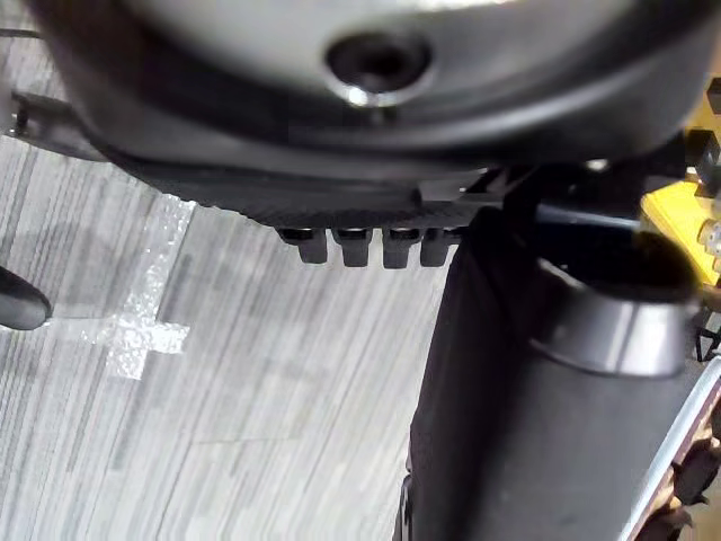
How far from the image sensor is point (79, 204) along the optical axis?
0.49 metres

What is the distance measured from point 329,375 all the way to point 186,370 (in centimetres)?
32.8

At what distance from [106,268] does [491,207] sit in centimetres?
64.7

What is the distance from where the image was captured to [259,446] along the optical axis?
2.710ft

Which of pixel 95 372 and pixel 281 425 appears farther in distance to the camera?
pixel 281 425

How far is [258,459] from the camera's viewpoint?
84.4 centimetres

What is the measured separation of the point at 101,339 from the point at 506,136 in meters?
0.71

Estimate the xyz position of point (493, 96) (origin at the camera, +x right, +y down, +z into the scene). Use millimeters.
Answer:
(14, -23, 40)

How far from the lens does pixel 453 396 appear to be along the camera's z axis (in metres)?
0.07

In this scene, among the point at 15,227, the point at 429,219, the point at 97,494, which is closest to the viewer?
the point at 429,219

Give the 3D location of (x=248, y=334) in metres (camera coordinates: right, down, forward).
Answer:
(-0.260, 0.092, 0.687)

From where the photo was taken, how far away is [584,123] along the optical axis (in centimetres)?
4.2

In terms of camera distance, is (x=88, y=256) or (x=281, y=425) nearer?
(x=88, y=256)

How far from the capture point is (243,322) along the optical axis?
0.67m

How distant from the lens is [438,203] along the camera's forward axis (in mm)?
70

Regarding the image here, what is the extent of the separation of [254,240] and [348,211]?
1.926ft

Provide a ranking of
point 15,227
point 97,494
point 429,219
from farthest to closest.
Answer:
point 97,494, point 15,227, point 429,219

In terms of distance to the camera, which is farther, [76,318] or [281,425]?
[281,425]

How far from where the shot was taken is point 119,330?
571 mm

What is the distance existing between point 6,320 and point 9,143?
244 mm

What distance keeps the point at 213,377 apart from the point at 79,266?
0.30 m

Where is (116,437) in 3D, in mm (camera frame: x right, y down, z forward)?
(-490, 281, 634)

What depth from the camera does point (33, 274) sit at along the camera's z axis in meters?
0.49
